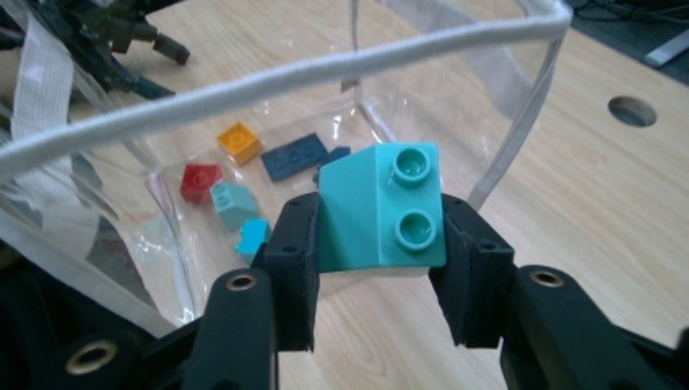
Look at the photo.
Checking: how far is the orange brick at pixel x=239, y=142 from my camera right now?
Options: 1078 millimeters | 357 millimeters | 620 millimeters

357 millimeters

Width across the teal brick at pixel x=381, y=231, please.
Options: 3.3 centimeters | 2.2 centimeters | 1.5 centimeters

3.3 centimeters

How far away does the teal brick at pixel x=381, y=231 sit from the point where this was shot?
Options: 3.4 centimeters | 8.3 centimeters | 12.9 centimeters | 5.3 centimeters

8.3 centimeters

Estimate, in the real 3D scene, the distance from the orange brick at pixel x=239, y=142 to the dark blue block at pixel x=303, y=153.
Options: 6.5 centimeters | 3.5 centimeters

6.5 centimeters

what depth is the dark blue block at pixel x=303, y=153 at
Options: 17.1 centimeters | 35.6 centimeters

35.6 centimeters

